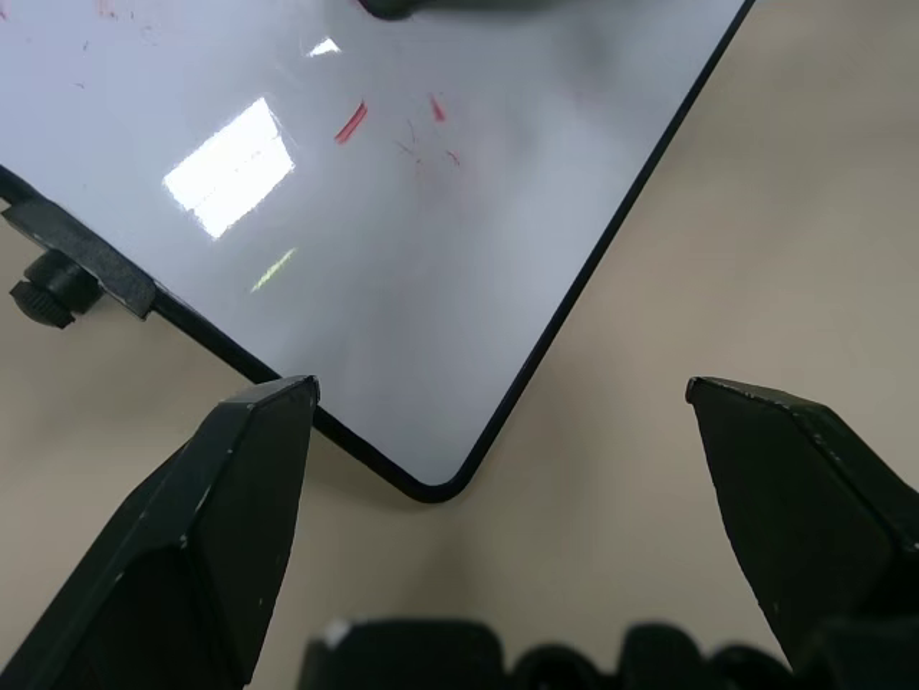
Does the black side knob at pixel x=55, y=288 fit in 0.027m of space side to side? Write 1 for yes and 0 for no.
1
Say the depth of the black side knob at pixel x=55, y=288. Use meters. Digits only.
0.116
